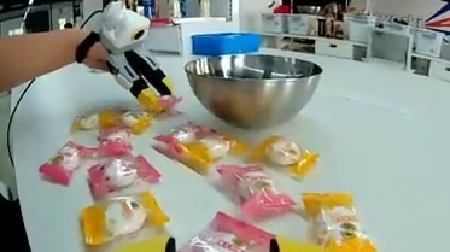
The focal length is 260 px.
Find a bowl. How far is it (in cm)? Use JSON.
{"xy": [253, 91], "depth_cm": 28.6}
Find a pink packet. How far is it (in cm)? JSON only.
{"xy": [262, 203], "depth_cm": 20.2}
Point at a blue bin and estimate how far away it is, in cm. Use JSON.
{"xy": [211, 44], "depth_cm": 102.9}
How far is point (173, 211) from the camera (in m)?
0.212
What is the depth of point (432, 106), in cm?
44.8
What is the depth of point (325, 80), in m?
0.656
